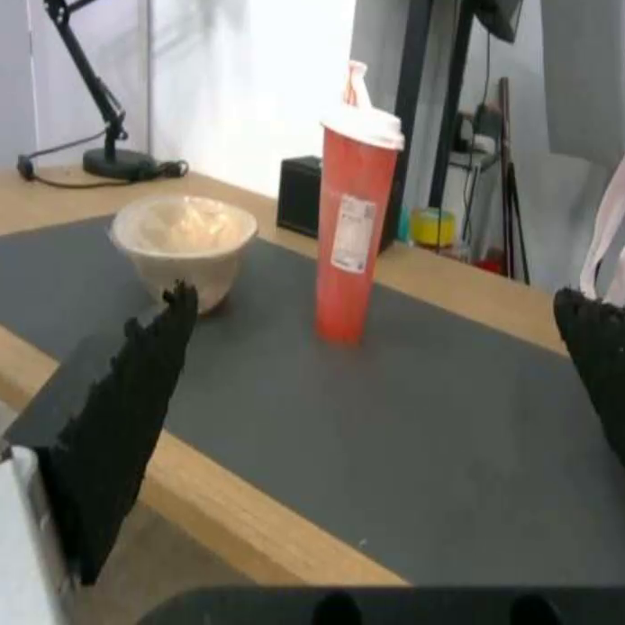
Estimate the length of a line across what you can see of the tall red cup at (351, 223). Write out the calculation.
Real span ≈ 6.8 cm
Edges: (319, 222), (383, 225)
Span in pixels = sqrt((383 - 319)^2 + (225 - 222)^2) = 64 px
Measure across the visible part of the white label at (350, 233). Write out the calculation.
Real span ≈ 3.7 cm
Edges: (336, 231), (371, 237)
Span in pixels = sqrt((371 - 336)^2 + (237 - 231)^2) = 36 px
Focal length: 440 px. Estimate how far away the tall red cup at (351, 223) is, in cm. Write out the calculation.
Depth = focal length * real span / span in pixels = 440 * 6.8 / 64 = 46.8 cm
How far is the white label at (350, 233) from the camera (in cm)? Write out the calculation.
Depth = focal length * real span / span in pixels = 440 * 3.7 / 36 = 45.2 cm
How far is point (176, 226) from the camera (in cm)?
59.4
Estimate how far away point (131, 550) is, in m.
1.14
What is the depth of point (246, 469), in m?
0.34
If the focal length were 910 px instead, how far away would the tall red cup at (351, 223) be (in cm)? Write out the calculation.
Depth = focal length * real span / span in pixels = 910 * 6.8 / 64 = 96.7 cm
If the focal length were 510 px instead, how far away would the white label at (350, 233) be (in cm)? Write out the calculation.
Depth = focal length * real span / span in pixels = 510 * 3.7 / 36 = 52.4 cm
